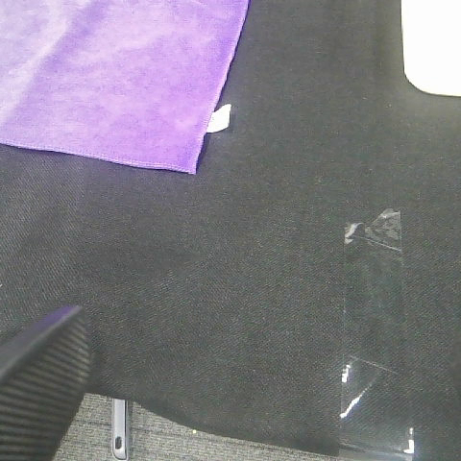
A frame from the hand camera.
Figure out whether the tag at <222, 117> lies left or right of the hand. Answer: From what I can see, left.
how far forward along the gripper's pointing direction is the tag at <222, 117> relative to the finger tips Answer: The tag at <222, 117> is 14.8 inches ahead.
